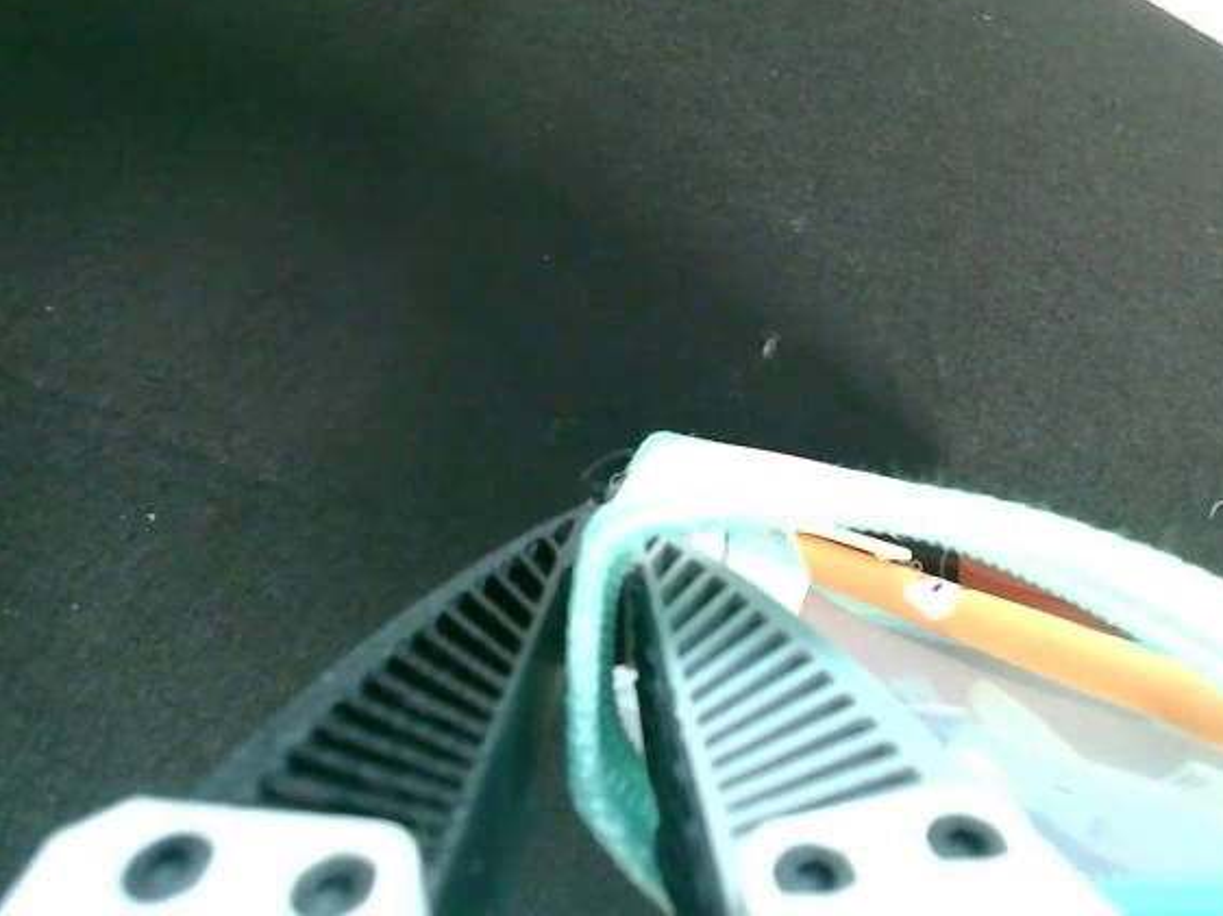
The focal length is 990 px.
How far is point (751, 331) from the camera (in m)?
0.26
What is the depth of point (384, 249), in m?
0.24
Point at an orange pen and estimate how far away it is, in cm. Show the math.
Location: (1069, 653)
Edge pixels: (1035, 674), (1056, 619)
Apparent size = √((1056 − 1035)² + (674 − 619)²) = 59 px
True size ≈ 1.0 cm
Depth = focal length × true size / apparent size = 990 × 1.0 / 59 = 16.8 cm
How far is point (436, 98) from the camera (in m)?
0.25
